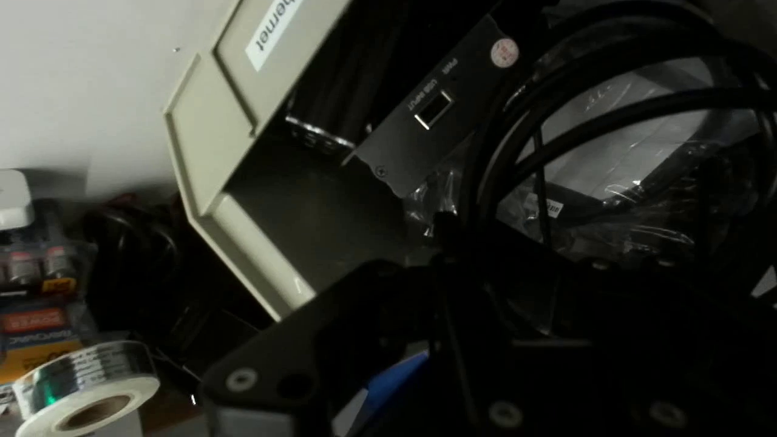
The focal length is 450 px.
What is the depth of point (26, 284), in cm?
22.5
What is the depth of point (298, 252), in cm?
18.8
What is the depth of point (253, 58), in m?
0.172
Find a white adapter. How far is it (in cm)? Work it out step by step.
Position in the image: (17, 214)
Edge pixels: (17, 170), (17, 227)
Size in the image = 227 - 170 = 57 px
Physical size ≈ 2.9 cm
Distance from the camera = focal length · physical size / size in the image = 450 · 2.9 / 57 = 22.9 cm
